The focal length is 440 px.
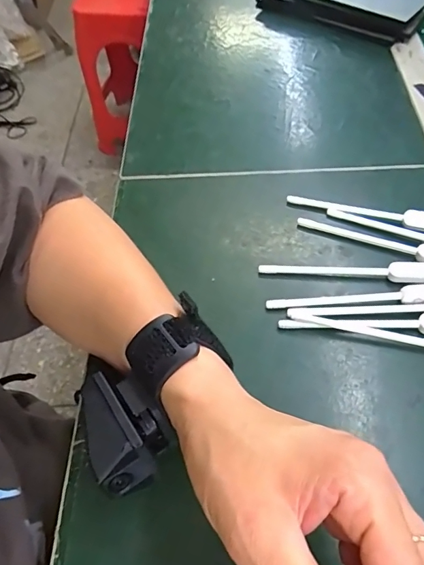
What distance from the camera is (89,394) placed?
0.256m

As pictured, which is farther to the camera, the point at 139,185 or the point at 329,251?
the point at 139,185

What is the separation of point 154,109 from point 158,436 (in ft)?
1.189

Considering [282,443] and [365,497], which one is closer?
[365,497]

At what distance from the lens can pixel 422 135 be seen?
0.421m

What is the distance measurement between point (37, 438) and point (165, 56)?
44.1 centimetres

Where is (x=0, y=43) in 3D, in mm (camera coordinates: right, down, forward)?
(-787, -903, 1871)

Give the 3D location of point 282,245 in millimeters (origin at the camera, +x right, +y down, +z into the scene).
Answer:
(60, -29, 359)

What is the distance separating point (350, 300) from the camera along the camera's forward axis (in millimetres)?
317

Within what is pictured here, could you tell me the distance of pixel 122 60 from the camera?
5.257ft

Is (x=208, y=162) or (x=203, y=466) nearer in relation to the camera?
(x=203, y=466)

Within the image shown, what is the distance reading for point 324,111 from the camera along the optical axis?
1.510ft

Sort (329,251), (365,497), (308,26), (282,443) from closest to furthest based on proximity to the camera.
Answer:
1. (365,497)
2. (282,443)
3. (329,251)
4. (308,26)

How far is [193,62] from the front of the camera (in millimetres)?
541

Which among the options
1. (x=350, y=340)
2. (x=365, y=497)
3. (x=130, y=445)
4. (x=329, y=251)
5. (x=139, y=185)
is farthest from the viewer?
(x=139, y=185)

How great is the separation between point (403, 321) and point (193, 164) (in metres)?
0.246

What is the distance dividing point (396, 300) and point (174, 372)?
7.39 inches

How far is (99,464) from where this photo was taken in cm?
21.2

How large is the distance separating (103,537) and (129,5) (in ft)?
4.685

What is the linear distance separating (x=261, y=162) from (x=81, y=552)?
1.134ft

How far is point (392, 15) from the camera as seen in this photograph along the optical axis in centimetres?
50.3

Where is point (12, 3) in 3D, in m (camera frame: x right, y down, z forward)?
(-0.753, -1.075, 1.910)

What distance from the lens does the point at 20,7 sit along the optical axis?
1919mm
